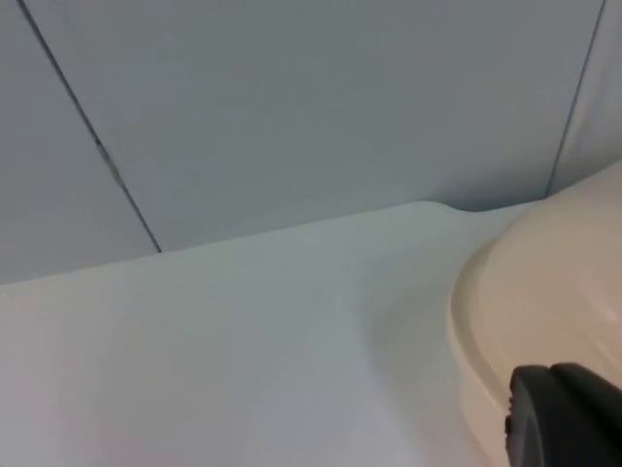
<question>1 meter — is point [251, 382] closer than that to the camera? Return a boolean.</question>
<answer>True</answer>
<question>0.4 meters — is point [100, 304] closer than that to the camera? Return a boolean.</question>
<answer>False</answer>
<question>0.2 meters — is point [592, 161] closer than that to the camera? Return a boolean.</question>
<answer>False</answer>
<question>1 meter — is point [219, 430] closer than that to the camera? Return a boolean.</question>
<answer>True</answer>
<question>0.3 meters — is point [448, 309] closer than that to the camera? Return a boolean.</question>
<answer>False</answer>
